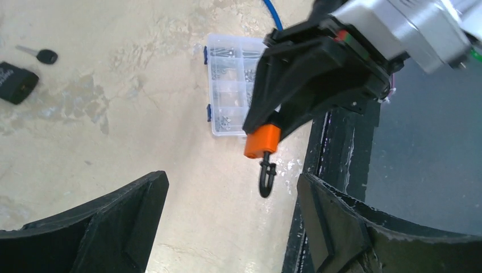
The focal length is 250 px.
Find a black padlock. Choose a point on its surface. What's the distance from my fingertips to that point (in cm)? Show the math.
Where the fingertips would meet: at (232, 178), depth ≈ 14.8 cm
Black padlock: at (19, 79), depth ≈ 37.8 cm
Ahead = object depth - fingertip depth = 37.8 - 14.8 = 23.0 cm
Right of the fingertips ≈ -34.3 cm
Down from the fingertips ≈ -11.4 cm
Distance = √(ahead² + right² + down²) = √(23.0² + (-34.3)² + (-11.4)²) = 42.8 cm
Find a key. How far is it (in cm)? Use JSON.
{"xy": [47, 57], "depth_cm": 41.9}
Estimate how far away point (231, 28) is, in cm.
54.2
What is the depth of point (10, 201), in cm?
35.7
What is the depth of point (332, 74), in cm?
21.7
